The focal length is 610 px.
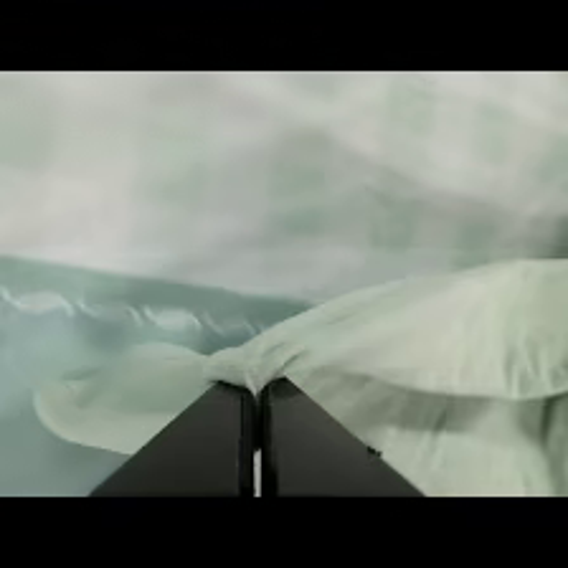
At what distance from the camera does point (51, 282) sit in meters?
0.288

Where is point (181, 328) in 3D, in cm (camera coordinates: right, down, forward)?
(-4.4, 1.8, 32.4)

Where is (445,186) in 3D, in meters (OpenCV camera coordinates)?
(0.124, -0.074, 0.418)

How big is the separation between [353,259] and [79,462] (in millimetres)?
198

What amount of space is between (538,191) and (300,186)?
22.2 centimetres

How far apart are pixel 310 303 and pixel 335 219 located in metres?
0.054

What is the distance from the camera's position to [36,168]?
0.922 feet

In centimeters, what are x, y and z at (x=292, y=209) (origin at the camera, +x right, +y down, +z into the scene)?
(1.7, -4.9, 35.6)

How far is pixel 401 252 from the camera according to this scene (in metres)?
0.403

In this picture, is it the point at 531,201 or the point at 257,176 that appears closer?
the point at 257,176

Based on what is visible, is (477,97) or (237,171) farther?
(477,97)

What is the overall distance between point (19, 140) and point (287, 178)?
146mm

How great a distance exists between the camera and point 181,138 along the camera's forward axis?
0.316m

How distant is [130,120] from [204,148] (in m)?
0.042

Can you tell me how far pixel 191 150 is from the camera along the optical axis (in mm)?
320

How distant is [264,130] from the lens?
0.342 m

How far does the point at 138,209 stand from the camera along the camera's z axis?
307 mm

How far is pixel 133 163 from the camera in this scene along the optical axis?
30.4 centimetres

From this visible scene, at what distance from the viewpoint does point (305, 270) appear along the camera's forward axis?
1.192ft

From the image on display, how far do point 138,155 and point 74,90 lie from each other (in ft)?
0.137

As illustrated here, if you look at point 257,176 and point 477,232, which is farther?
point 477,232
